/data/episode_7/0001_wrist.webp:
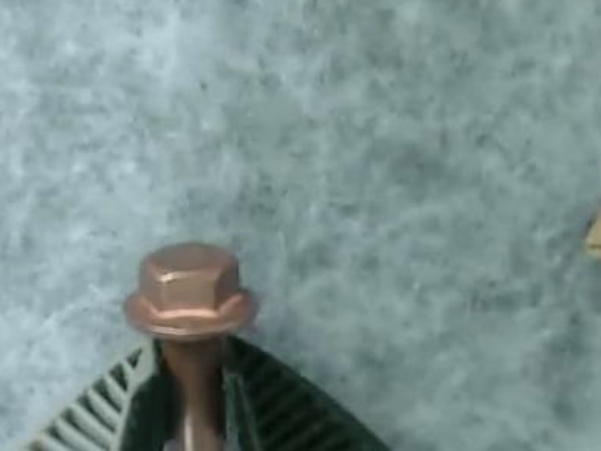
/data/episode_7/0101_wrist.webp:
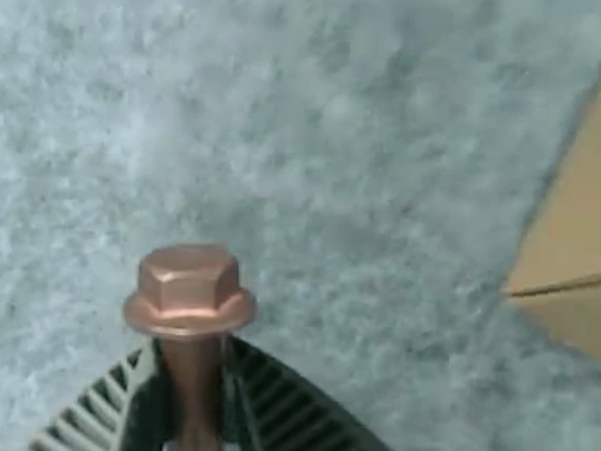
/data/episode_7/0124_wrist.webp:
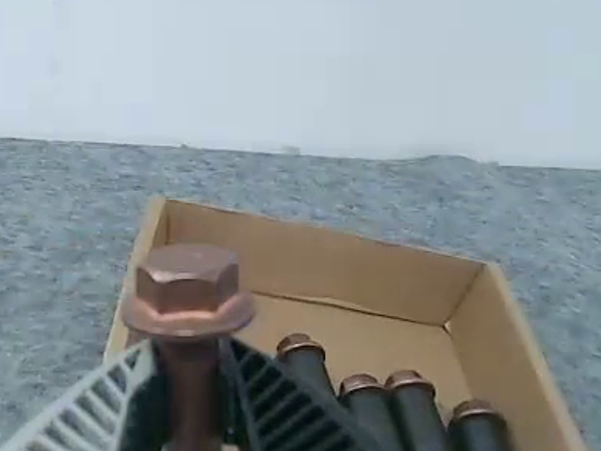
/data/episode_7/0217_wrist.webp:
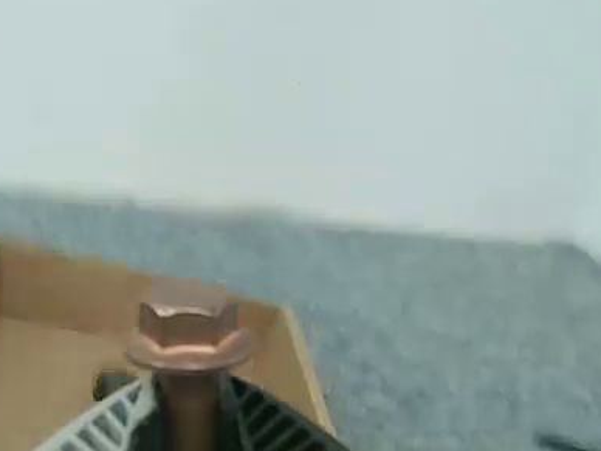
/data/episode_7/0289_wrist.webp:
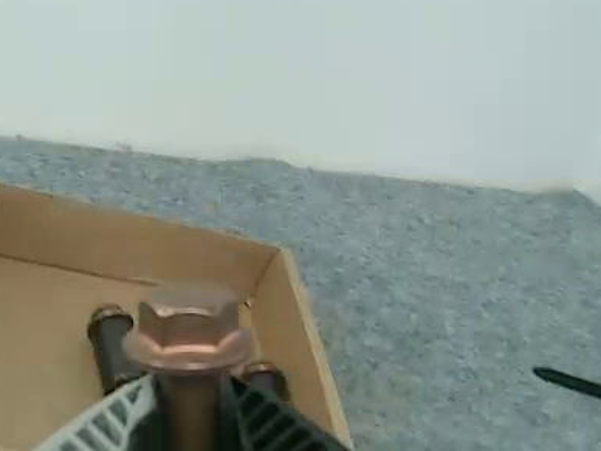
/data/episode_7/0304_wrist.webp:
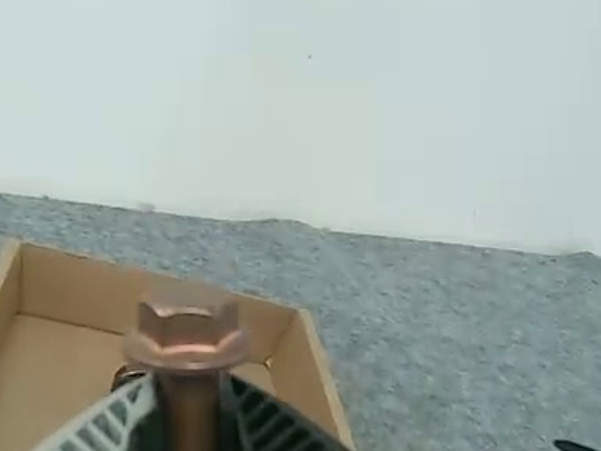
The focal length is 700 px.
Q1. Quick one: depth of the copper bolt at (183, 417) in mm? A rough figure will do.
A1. 111 mm

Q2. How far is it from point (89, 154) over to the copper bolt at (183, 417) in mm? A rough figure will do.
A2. 412 mm

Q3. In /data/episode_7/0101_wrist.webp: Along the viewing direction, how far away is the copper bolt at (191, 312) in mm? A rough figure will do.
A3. 112 mm

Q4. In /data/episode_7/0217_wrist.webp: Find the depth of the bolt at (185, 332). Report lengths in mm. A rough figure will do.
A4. 110 mm

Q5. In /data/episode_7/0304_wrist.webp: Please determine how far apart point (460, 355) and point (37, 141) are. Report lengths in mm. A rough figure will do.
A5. 323 mm

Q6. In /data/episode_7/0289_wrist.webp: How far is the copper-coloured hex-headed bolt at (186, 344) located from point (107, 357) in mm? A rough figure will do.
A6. 202 mm

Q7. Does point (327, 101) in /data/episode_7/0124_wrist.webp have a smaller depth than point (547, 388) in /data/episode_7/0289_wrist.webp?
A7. No

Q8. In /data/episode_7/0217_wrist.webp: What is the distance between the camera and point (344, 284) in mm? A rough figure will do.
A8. 520 mm

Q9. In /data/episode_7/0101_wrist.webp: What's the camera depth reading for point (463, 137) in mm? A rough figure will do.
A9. 158 mm

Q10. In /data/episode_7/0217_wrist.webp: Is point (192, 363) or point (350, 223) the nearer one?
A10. Point (192, 363)

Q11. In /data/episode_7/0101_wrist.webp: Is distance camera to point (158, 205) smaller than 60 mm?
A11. No

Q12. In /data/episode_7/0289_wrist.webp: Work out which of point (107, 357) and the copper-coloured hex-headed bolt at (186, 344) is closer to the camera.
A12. The copper-coloured hex-headed bolt at (186, 344)

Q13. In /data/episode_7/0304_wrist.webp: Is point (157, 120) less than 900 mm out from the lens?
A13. Yes

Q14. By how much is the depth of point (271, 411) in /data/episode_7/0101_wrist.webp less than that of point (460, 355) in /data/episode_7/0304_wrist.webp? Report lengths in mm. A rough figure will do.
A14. 373 mm

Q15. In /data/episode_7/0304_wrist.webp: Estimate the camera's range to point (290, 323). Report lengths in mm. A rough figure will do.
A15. 377 mm

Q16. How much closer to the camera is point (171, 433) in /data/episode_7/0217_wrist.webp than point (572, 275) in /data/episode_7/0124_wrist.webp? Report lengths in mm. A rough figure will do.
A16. 380 mm

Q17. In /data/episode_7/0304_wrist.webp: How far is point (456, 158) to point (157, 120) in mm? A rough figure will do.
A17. 268 mm

